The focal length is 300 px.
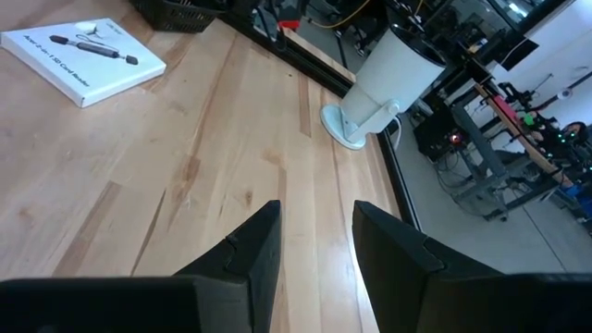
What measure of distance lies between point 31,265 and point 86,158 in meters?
0.09

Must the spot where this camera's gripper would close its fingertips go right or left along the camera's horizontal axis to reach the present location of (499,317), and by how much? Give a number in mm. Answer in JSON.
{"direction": "right", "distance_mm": 19}

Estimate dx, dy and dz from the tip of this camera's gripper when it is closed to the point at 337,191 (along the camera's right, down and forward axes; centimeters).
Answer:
(5.0, 2.0, 32.9)

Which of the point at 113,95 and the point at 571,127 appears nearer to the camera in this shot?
the point at 113,95

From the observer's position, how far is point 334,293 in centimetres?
31.9

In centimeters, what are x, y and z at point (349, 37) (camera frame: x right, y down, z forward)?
(73.0, -171.6, 405.4)

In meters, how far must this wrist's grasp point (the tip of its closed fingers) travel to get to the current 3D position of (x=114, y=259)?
0.18

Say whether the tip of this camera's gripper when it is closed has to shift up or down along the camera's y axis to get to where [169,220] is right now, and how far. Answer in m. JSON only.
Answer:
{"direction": "down", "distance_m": 0.030}

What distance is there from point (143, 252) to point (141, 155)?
0.312ft

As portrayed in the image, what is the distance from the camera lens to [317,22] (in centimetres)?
363.4

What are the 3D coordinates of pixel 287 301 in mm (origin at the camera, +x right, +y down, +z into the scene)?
(-7, 128, 281)

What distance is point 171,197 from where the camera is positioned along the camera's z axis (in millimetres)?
275

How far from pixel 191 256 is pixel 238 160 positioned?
0.437 ft

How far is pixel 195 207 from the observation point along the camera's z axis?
283 mm

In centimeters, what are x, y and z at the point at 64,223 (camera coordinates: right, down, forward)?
(-16.4, 4.2, 21.2)

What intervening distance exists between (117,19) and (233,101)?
0.572ft

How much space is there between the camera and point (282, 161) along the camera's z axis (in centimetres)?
40.4

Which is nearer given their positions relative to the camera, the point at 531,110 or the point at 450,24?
the point at 531,110

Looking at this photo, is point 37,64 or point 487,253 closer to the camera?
point 37,64

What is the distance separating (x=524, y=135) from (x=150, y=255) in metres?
3.55

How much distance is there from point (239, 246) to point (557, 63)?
6.29 meters

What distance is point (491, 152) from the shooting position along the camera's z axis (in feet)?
9.67

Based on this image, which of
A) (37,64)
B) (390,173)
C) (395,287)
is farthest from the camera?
(390,173)

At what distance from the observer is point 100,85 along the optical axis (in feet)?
0.94

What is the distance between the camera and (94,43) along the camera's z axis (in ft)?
1.03

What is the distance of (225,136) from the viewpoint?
367 millimetres

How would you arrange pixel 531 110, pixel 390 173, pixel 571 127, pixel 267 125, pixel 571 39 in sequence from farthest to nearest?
pixel 571 39 > pixel 531 110 > pixel 571 127 > pixel 390 173 > pixel 267 125
